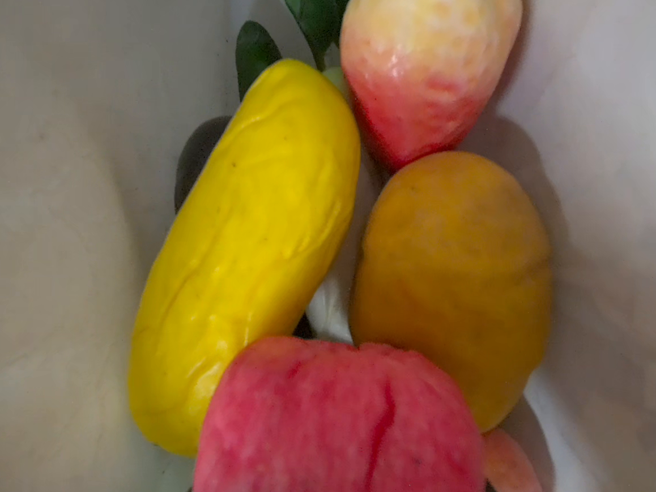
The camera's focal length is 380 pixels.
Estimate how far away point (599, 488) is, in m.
0.11
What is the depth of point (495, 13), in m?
0.10
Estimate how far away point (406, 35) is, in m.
0.10
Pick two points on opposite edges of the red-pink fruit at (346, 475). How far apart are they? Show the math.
True size ≈ 5.4 cm
Opposite edges: (195, 475), (484, 475)
Size in pixels = 484 - 195 = 289 px
